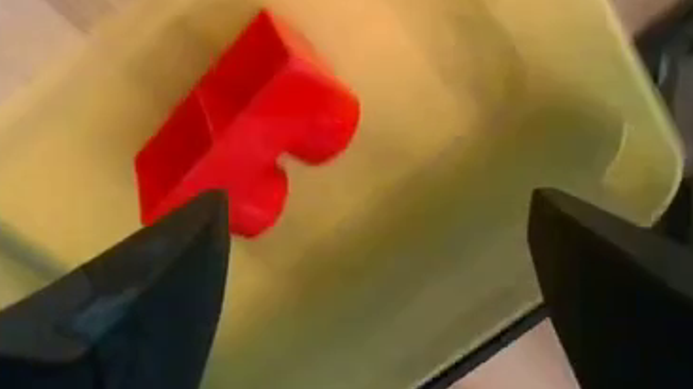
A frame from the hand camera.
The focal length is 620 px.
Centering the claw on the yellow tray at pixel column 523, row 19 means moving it 4.7 cm right and 1.7 cm up.
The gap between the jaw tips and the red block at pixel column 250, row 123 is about 5.6 cm.
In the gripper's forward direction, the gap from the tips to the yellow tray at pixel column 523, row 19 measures 8.6 cm.
